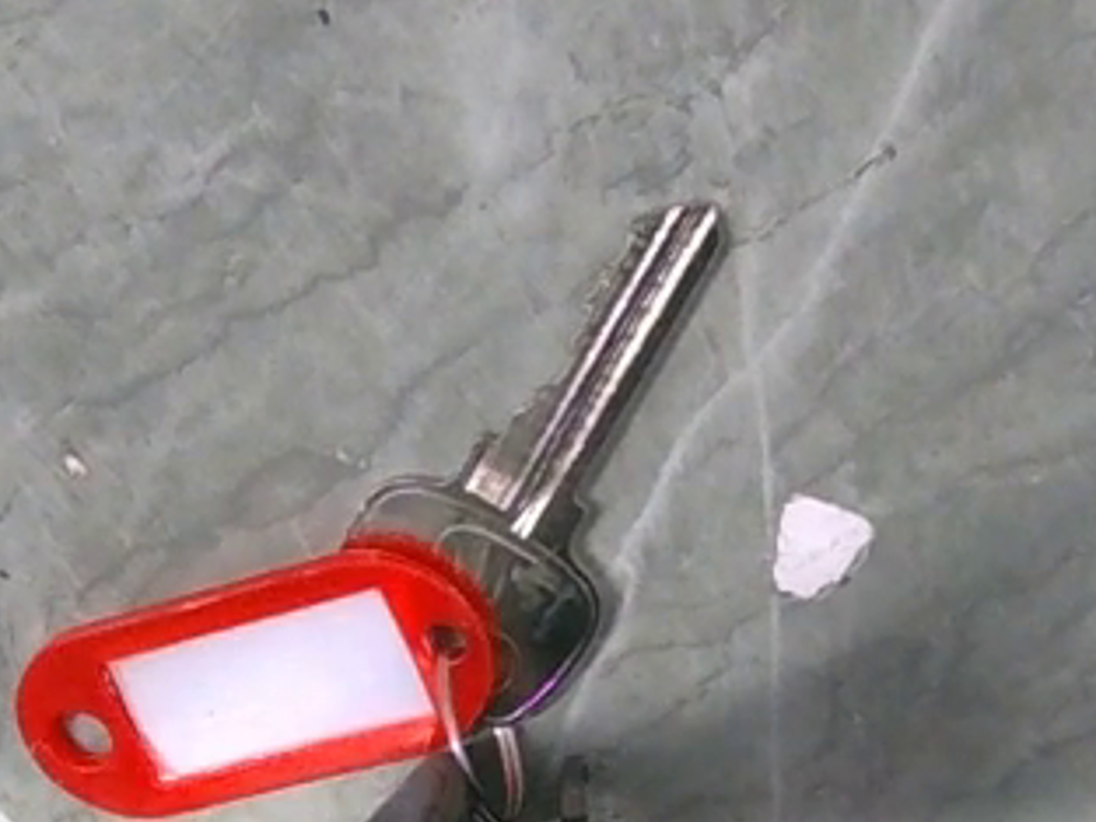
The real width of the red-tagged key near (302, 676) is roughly 0.8 in.
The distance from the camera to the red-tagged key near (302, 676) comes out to 5.6 in.
